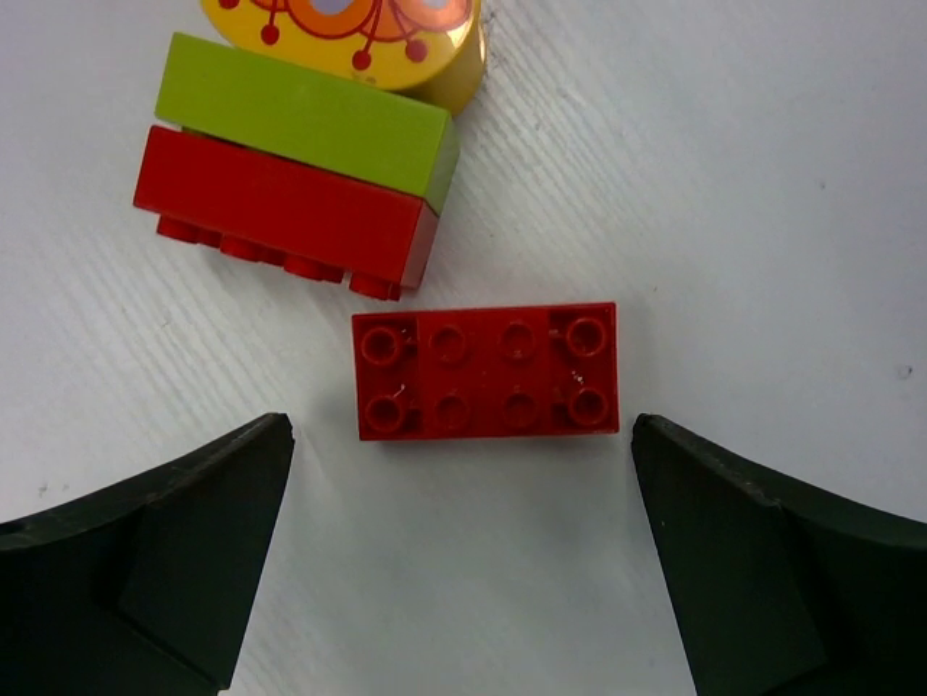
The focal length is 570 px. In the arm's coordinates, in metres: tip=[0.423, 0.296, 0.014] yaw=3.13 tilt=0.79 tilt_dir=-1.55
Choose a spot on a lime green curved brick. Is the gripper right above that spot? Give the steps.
Lime green curved brick: pixel (310, 116)
Where the gripper would land: (458, 425)
Offset right in the picture: about -0.030 m
Offset up in the picture: about 0.071 m
Picture right, in the arm's axes = (cos(yaw), sin(yaw)) = (cos(3.13), sin(3.13)) = (-1.000, 0.012)
Picture up, in the arm's axes = (-sin(yaw), cos(yaw)) = (-0.012, -1.000)
Move = offset right * picture right + offset up * picture up = -0.030 * (-1.000, 0.012) + 0.071 * (-0.012, -1.000) = (0.029, -0.071) m
Goal = tip + move = (0.423, 0.296) + (0.029, -0.071) = (0.452, 0.225) m
Distance to move = sqrt(0.029^2 + (-0.071)^2) = 0.077 m
Lined up (within 0.02 m)? 0.077 >= 0.02, so no
